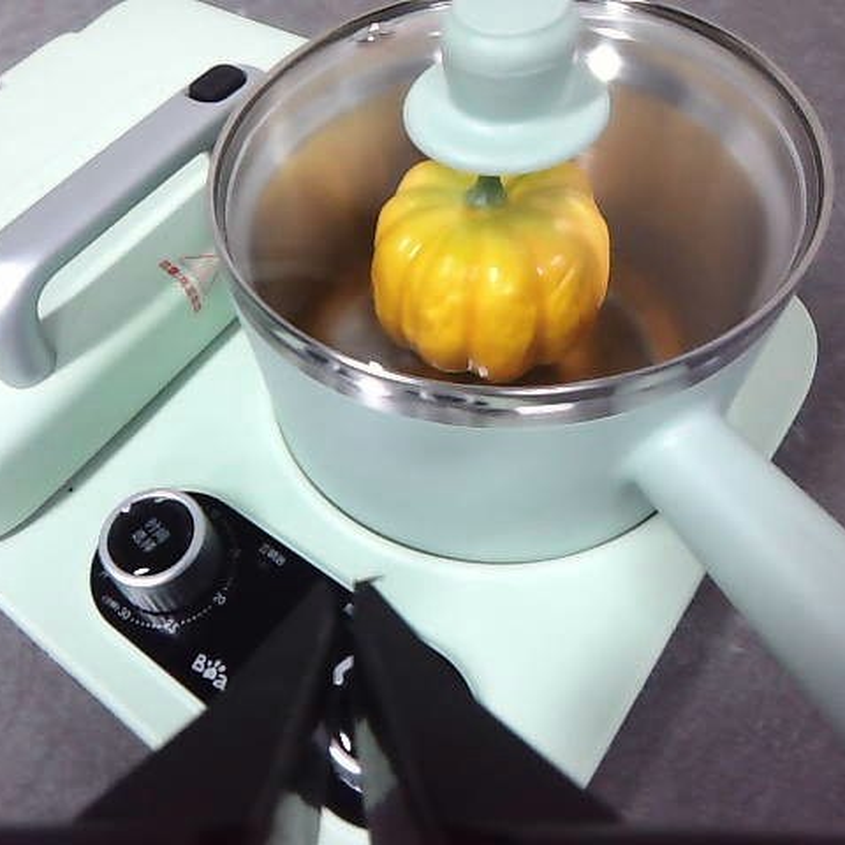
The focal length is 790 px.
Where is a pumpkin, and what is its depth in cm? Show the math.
Location: (488, 263)
Endpoints: (372, 269), (608, 272)
Size in the image = √((608 - 372)² + (272 - 269)²) = 236 px
True size ≈ 7.6 cm
Depth = focal length × true size / size in the image = 790 × 7.6 / 236 = 25.4 cm
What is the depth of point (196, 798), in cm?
7.0
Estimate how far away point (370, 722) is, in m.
0.101
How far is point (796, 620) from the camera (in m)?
0.166
